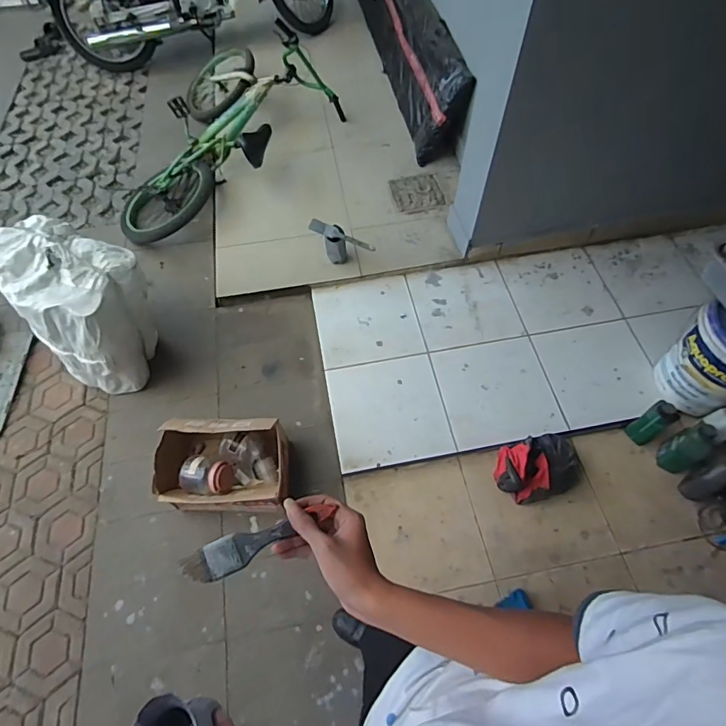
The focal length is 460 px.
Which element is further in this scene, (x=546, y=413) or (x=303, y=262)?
(x=303, y=262)

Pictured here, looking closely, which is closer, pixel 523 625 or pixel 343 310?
pixel 523 625

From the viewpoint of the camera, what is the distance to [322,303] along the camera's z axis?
1.947 meters

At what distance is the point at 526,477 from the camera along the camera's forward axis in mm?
1436

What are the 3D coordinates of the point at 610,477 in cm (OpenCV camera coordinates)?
(86.5, 40.0, 160.9)

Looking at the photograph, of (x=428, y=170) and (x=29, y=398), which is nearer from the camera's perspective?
(x=29, y=398)

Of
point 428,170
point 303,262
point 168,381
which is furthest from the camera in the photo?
point 428,170

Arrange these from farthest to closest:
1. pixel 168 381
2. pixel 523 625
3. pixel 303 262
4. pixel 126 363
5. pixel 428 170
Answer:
pixel 428 170
pixel 303 262
pixel 168 381
pixel 126 363
pixel 523 625

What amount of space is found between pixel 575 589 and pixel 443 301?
1.122 m

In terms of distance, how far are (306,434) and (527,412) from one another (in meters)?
0.819

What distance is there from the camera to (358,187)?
2350 mm

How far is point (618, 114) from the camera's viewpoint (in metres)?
1.691

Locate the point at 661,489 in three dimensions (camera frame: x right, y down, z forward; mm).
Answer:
(1005, 426, 1550)

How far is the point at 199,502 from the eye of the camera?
56.93 inches

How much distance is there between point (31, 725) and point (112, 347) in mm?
1098

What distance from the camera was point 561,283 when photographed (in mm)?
2008

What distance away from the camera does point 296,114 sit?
254.4cm

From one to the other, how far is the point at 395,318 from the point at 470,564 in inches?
37.63

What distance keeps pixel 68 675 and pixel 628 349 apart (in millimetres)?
2179

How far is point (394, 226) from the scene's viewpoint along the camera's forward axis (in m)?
2.193

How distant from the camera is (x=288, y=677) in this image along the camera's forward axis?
131.0 cm

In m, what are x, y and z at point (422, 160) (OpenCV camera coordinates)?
(0.306, -1.048, 2.386)

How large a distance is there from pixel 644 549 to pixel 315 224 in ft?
5.518
